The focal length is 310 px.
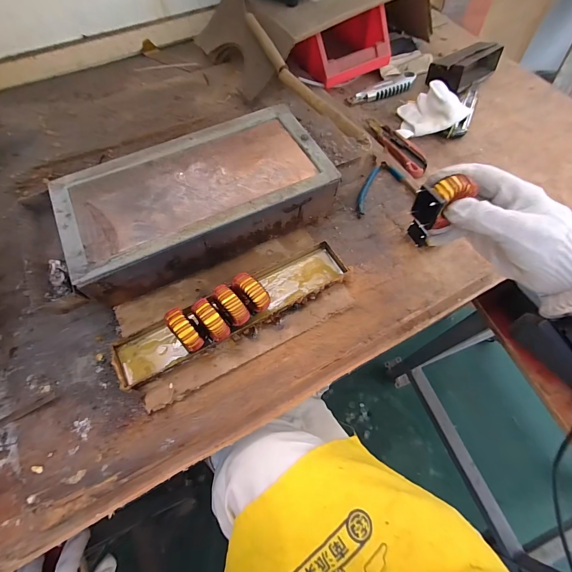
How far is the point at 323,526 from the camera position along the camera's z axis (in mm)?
336

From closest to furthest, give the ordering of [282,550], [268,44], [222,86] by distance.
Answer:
[282,550], [268,44], [222,86]

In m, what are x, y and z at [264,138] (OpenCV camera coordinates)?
(-0.030, -0.205, 0.433)

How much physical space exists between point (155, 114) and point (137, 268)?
0.405 m

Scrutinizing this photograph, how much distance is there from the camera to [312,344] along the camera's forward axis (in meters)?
0.383

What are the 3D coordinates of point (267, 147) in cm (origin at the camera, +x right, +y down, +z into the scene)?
(-2.5, -19.0, 42.6)

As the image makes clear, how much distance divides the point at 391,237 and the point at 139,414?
401 millimetres

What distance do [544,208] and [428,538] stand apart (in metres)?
0.363

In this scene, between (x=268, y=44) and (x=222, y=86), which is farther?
(x=222, y=86)

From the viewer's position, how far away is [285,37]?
53.7 cm

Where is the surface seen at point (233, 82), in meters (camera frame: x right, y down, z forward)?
(-0.105, -0.411, 0.629)

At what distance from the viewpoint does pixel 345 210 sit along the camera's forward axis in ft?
1.576

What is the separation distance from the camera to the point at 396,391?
1100 mm

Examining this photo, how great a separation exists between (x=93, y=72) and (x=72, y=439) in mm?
752

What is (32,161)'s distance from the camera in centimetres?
52.3

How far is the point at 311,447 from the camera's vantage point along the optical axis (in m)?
0.393

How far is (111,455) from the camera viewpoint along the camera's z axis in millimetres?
334

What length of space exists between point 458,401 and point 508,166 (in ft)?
3.074

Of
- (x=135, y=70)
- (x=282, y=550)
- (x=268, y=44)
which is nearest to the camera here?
(x=282, y=550)

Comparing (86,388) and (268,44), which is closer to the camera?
(86,388)

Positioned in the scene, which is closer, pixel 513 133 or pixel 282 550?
pixel 282 550

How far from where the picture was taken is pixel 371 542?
333mm

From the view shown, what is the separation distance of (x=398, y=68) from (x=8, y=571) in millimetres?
1002
